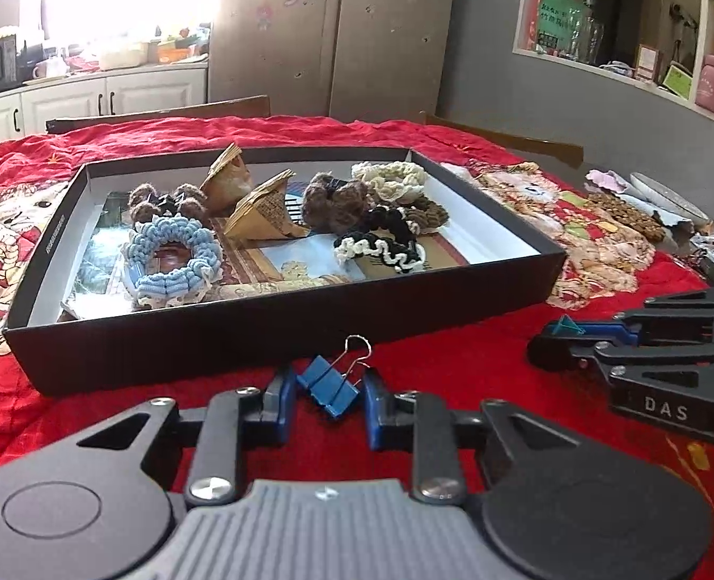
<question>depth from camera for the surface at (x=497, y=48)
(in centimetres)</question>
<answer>118.6</answer>
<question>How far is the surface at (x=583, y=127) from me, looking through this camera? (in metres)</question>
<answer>0.948</answer>
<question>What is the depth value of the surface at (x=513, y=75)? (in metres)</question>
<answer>1.158</answer>
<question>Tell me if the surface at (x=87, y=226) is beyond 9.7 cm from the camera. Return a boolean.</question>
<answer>True</answer>
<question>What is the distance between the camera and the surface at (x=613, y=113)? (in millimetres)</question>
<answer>832</answer>
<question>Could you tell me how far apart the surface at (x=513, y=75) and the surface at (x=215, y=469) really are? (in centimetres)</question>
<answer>146.4</answer>
